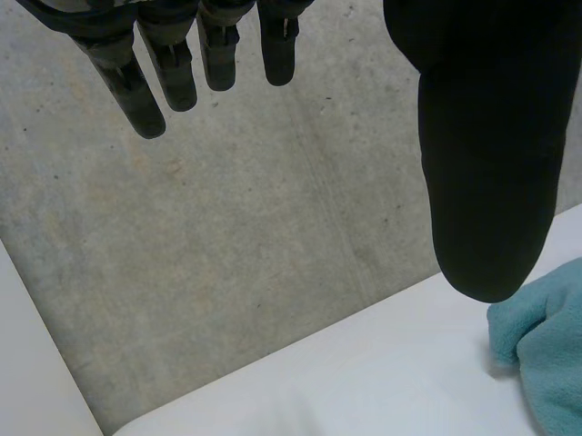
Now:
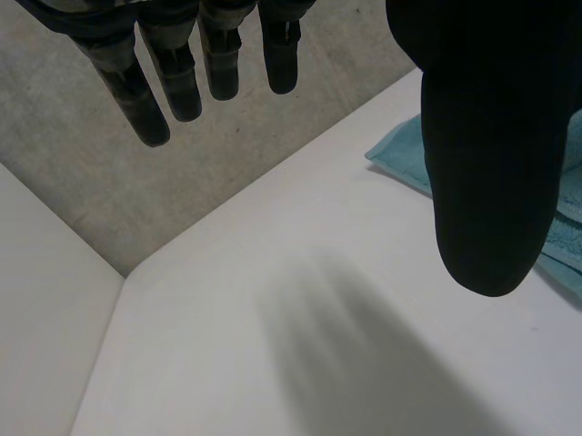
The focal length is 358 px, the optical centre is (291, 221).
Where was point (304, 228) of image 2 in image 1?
out of view
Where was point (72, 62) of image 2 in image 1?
[129, 226]
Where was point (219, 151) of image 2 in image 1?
[237, 322]
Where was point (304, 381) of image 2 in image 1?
out of view
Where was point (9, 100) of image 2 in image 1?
[64, 248]
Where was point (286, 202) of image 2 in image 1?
[293, 406]
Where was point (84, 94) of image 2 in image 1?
[129, 253]
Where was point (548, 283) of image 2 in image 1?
out of view
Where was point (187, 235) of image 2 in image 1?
[184, 405]
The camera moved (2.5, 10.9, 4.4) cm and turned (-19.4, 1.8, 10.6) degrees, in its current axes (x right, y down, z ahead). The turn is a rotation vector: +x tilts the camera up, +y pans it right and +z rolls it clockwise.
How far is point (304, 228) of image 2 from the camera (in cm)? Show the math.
Match in image 1: out of view, so can't triangulate
Depth by eye ≈ 43.8 cm
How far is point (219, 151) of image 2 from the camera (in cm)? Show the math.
Match in image 1: (237, 322)
Lens distortion: small
Without the rotation = (237, 322) rotated by (19.4, -1.8, -10.6) degrees = (236, 208)
Disparity in y = 208 - 151 = 57 px
Pixels from centre = 208 - 221 = -13 px
Depth = (focal length * move down - pixels from centre * move ahead) / disparity = (358 * 10.9 - (-13) * 4.4) / 57 = (3902.2 - (-57.2)) / 57 = 3959.4 / 57 = 69.5 cm
